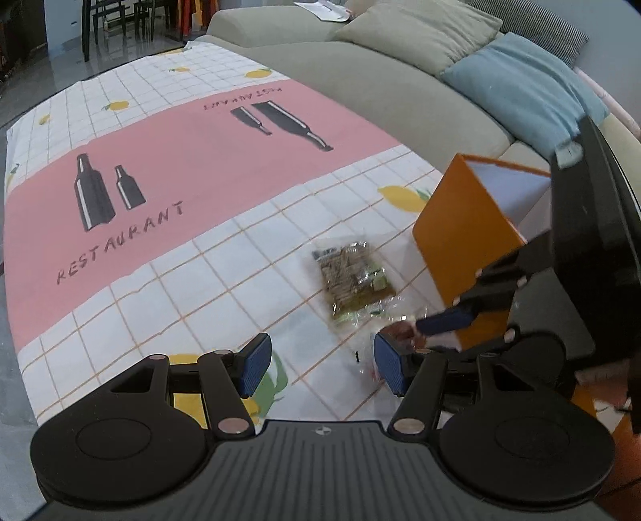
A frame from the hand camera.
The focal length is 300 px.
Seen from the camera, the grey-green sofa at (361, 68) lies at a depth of 0.629 meters.
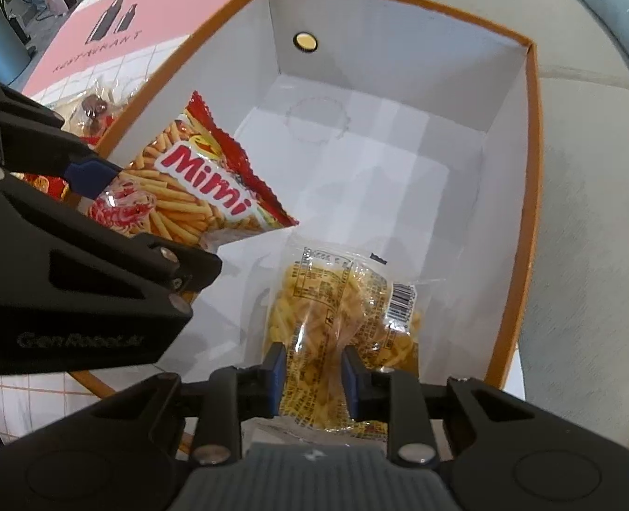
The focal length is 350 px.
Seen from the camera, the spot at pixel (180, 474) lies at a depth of 0.049 meters.
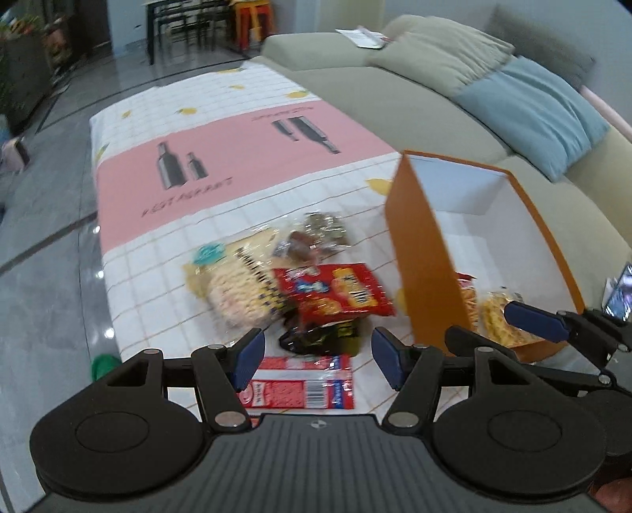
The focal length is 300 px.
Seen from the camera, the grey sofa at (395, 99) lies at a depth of 0.752 meters.
